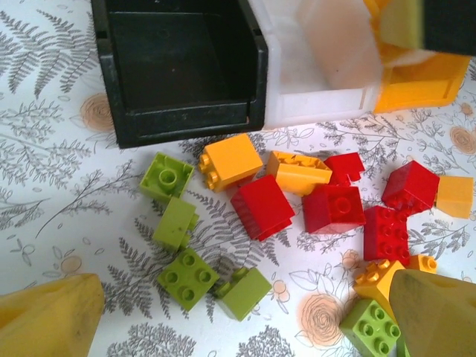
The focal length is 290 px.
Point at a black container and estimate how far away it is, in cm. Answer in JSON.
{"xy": [184, 62], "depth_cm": 29.1}
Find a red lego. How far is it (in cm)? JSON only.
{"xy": [262, 206], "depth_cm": 22.1}
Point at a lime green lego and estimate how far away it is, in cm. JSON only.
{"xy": [187, 279], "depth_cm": 20.0}
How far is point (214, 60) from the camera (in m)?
0.301
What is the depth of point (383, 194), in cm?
29.3
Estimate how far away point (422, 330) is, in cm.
7.8
